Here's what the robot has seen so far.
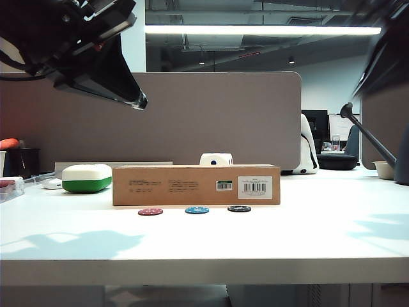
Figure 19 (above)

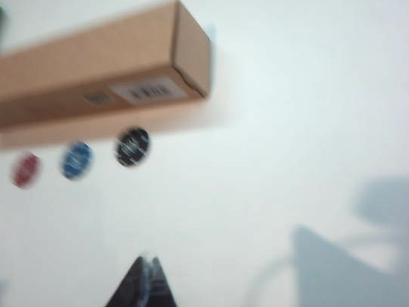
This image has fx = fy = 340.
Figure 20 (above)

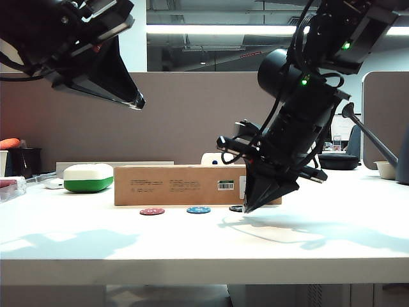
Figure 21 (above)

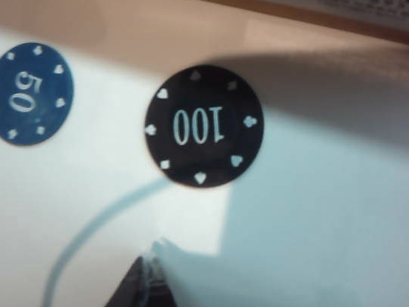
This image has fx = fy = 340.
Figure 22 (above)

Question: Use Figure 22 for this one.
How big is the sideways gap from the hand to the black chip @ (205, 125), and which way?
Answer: right: 0.6 inches

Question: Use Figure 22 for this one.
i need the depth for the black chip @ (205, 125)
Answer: 4.3 inches

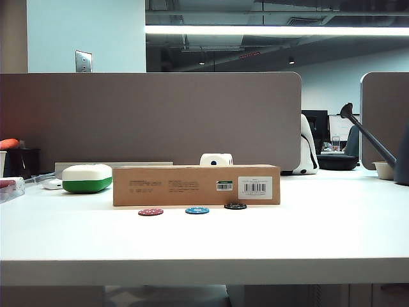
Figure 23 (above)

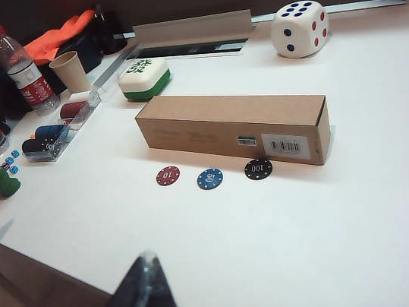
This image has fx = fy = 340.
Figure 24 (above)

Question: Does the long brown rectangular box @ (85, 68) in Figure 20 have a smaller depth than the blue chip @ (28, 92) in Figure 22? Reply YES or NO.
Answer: NO

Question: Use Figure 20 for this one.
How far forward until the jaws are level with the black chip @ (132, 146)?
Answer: 7.9 inches

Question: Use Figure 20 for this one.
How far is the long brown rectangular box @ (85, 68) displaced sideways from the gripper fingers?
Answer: left: 3.0 inches

